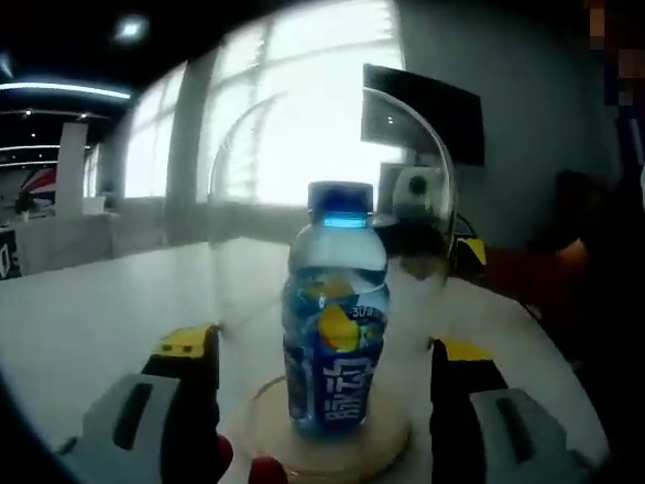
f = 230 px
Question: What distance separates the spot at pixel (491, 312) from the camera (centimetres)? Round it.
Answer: 40

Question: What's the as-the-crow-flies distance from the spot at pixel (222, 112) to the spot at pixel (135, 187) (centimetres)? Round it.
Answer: 205

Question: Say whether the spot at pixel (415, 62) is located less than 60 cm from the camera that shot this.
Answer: no

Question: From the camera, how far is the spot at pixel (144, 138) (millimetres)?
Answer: 2423

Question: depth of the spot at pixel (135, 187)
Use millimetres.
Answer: 2547

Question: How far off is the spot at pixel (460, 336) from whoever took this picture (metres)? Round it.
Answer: 0.33

